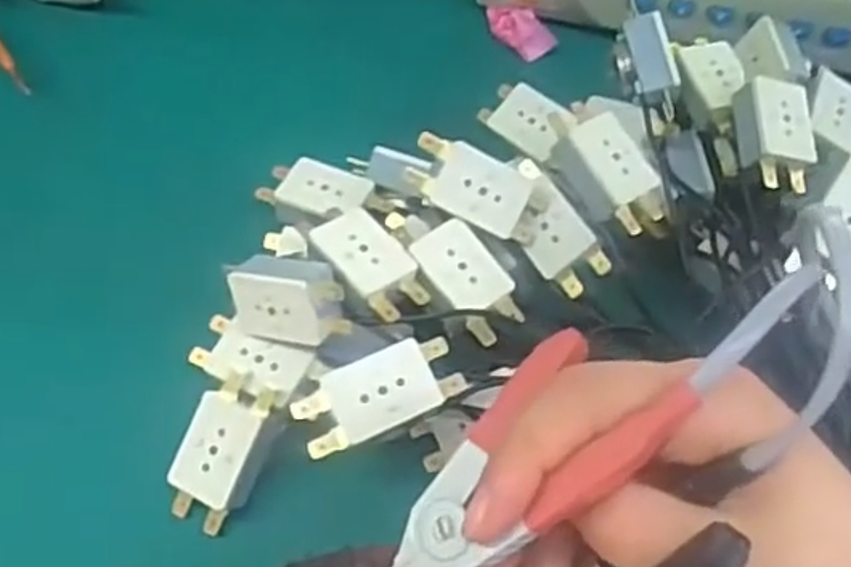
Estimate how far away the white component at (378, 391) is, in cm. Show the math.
Edges: (290, 414), (448, 347)
Actual size ~ 6.2 cm
Size in the image = sqrt((448 - 290)**2 + (414 - 347)**2) = 172 px
Focal length ~ 950 px
Distance from the camera = focal length * actual size / size in the image = 950 * 6.2 / 172 = 34.2 cm
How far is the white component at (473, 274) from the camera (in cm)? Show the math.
Edges: (441, 224), (520, 322)
Actual size ~ 5.0 cm
Size in the image = sqrt((520 - 441)**2 + (322 - 224)**2) = 126 px
Distance from the camera = focal length * actual size / size in the image = 950 * 5.0 / 126 = 37.7 cm
